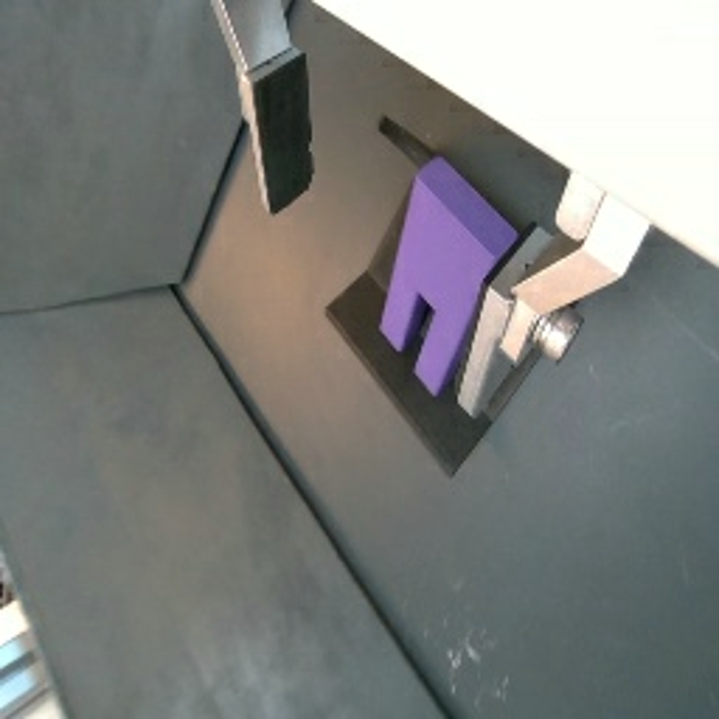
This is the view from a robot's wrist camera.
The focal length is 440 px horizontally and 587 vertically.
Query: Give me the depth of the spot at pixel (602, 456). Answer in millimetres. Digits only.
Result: 258
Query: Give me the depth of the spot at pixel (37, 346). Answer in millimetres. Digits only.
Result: 413
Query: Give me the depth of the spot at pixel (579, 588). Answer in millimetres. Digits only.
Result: 270
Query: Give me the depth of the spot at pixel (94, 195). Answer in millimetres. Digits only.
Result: 385
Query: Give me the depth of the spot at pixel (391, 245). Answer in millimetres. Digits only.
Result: 308
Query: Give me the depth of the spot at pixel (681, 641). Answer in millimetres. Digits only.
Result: 246
